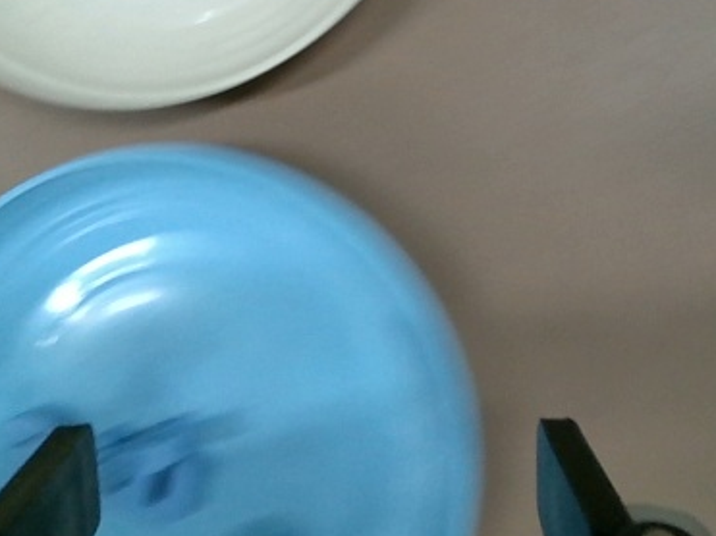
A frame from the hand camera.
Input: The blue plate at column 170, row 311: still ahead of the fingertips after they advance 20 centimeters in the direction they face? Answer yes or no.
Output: no
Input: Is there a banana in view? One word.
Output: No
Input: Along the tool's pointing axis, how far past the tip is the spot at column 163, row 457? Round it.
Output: 9 centimeters
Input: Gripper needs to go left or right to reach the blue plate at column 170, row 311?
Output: left
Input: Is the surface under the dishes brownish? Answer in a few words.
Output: Yes, it's brownish.
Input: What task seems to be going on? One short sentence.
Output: The gripper seems to be reaching over a dish, perhaps to handle it or something on it.
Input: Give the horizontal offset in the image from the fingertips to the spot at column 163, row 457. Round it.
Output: 6 centimeters to the left
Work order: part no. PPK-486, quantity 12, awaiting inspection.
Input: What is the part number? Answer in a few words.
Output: PPK-486
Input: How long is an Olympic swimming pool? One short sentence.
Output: An Olympic swimming pool is 50 metres long.
